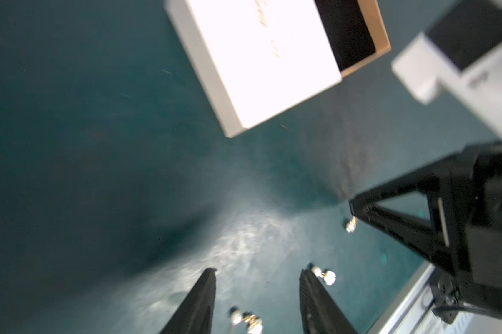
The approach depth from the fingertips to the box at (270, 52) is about 8 cm.
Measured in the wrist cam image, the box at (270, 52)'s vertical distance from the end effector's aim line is 9 cm up.
